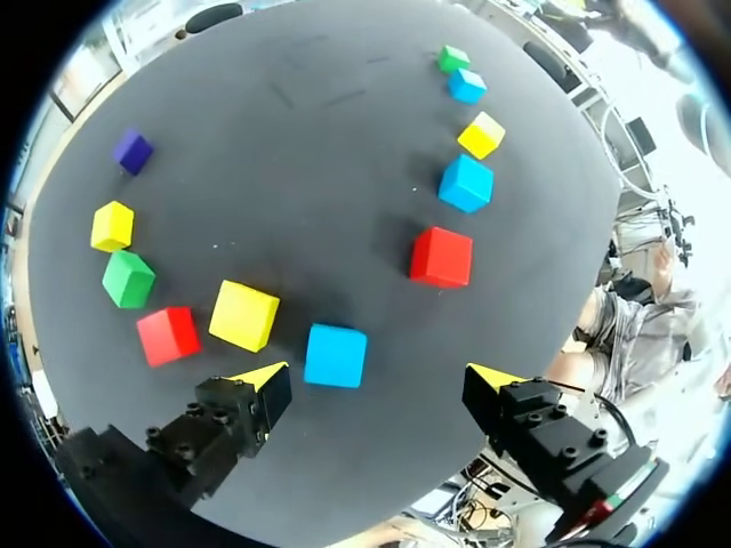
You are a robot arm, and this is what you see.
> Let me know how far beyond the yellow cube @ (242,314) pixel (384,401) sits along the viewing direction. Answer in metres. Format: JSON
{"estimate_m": 0.041}
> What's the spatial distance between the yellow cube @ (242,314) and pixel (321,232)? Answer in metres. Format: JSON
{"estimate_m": 0.074}
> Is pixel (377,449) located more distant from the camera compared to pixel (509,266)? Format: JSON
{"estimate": false}
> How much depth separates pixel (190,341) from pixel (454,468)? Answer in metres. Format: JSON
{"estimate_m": 0.043}
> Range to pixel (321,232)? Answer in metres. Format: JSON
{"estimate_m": 0.153}
